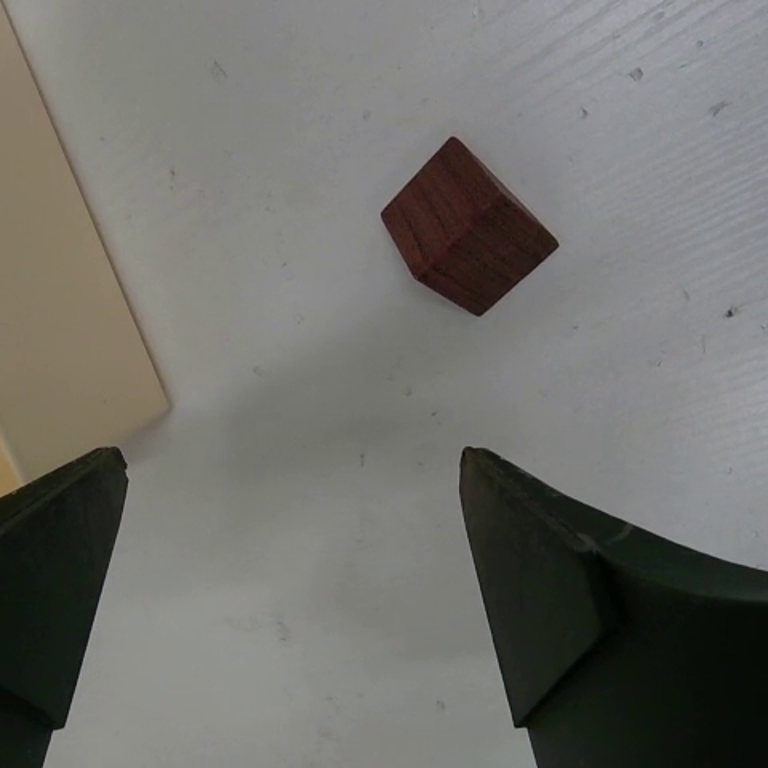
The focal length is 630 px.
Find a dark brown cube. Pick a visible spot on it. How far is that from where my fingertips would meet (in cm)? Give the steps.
Where the fingertips would meet: at (287, 461), depth: about 14.9 cm
Dark brown cube: at (469, 240), depth: about 15.7 cm
Ahead = object depth - fingertip depth = 15.7 - 14.9 = 0.8 cm
Right of the fingertips: about 4.5 cm
Down from the fingertips: about -5.4 cm
Distance = sqrt(ahead^2 + right^2 + down^2) = sqrt(0.8^2 + 4.5^2 + (-5.4)^2) = 7.1 cm
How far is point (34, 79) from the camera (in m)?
0.204
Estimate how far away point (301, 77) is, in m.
0.175
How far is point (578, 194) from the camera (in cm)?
15.9
